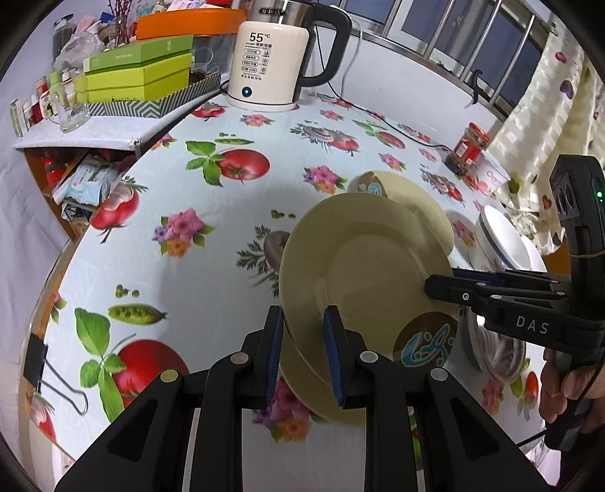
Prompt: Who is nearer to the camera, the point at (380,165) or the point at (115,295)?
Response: The point at (115,295)

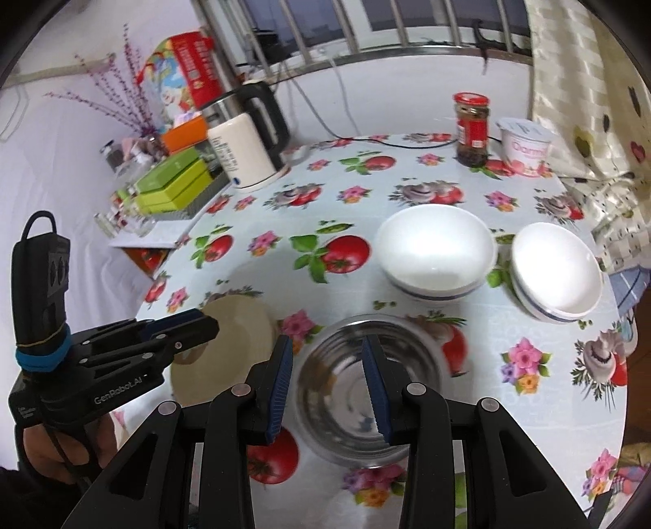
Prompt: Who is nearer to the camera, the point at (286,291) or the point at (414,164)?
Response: The point at (286,291)

